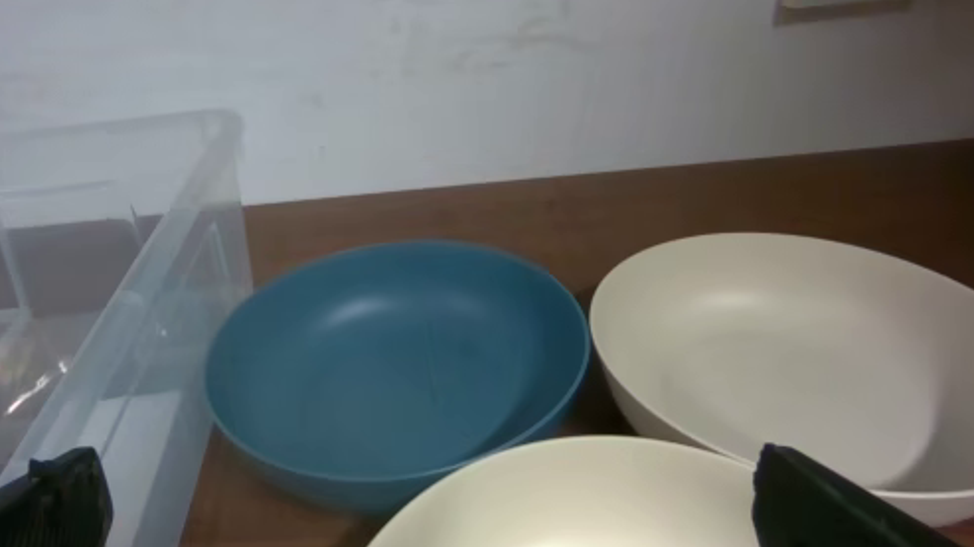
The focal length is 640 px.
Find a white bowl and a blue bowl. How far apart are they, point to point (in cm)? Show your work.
White bowl: pixel (793, 340), depth ≈ 37.8 cm
Blue bowl: pixel (398, 360), depth ≈ 39.3 cm
Offset in the image plane ≈ 23.5 cm
Depth offset = 39.3 - 37.8 = 1.5 cm
Straight-line distance = √(offset in the image plane² + depth offset²) = √(23.5² + 1.5²) = 23.5 cm
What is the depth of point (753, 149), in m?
0.609
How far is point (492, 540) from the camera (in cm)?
25.6
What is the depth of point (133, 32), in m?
0.550
